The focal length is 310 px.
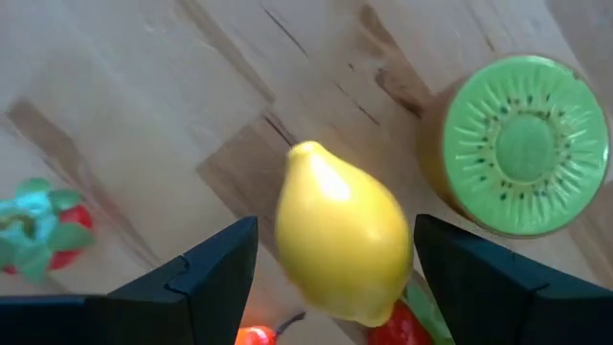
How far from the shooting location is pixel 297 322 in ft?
0.44

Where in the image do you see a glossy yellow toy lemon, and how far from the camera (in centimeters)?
(342, 246), 8.2 centimeters

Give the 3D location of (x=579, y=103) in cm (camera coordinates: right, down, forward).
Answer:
(7.0, -1.8, 8.0)

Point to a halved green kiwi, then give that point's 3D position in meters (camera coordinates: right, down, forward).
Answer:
[522, 144], at (0.055, -0.007, 0.080)

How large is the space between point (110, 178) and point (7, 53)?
5.6cm

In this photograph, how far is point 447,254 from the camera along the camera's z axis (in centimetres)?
8.5

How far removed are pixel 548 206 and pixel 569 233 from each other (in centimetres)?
5.1

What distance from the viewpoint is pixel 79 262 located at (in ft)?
0.43

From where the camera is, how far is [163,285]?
59 mm

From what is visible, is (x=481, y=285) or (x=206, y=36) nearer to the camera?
(x=481, y=285)

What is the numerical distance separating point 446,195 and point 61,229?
126 mm

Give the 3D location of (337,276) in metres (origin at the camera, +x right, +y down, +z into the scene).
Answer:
(0.007, 0.028, 0.083)

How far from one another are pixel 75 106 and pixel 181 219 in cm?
5.8

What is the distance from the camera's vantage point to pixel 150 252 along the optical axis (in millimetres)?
129

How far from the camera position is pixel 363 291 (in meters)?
0.08

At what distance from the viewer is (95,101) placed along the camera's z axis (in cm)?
11.4

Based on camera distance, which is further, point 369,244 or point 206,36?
point 206,36

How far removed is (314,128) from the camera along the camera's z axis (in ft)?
0.37

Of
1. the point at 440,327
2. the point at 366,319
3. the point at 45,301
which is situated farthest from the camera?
the point at 440,327
